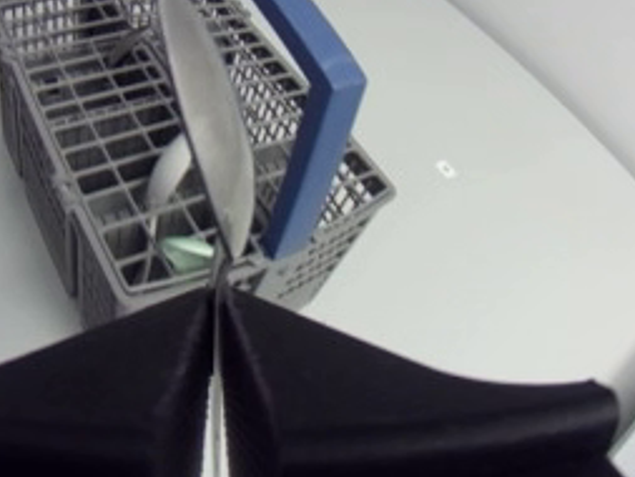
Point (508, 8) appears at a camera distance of 26.3 inches.
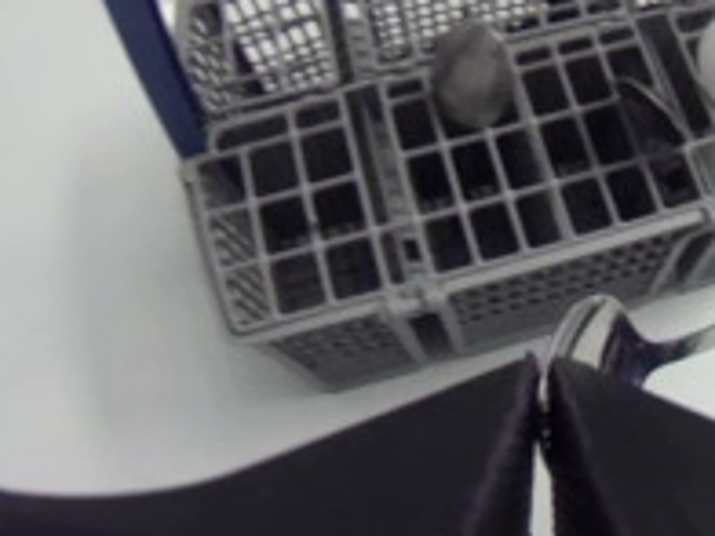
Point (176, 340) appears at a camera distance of 15.1 inches.
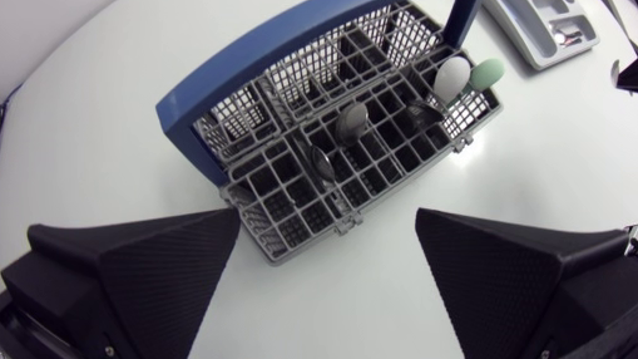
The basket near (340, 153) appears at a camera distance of 7.4 inches.
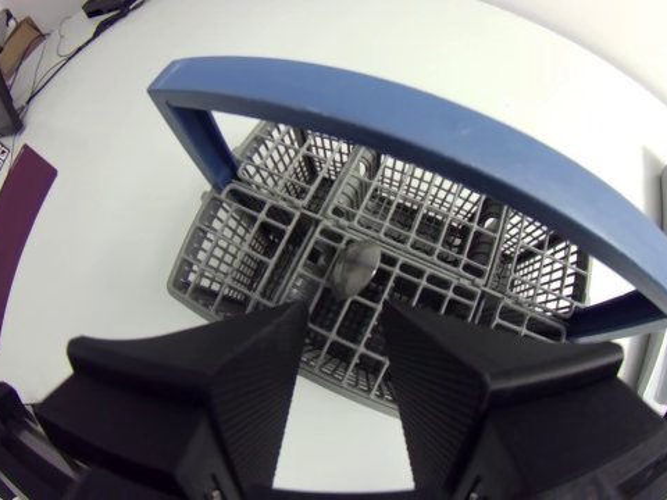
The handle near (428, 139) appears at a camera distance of 2.3 inches.
